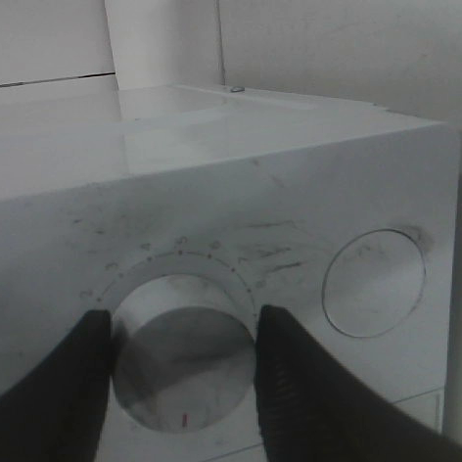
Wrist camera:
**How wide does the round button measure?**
3.5 centimetres

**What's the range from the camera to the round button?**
14.9 centimetres

